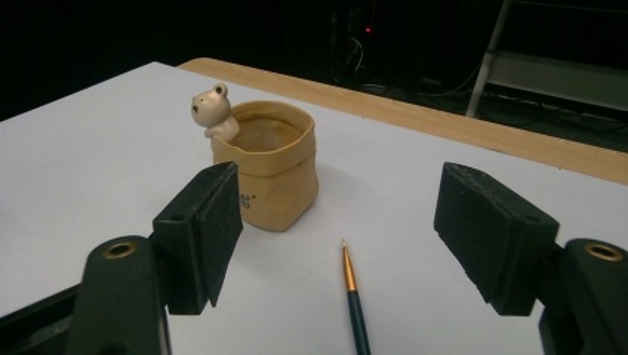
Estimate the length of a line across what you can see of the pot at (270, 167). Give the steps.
Real span ≈ 10.3 cm
Edges: (261, 100), (267, 229)
Span in pixels = √((267 - 261)² + (229 - 100)²) = 129 px
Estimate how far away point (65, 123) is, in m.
0.406
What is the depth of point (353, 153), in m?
0.332
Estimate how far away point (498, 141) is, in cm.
37.5
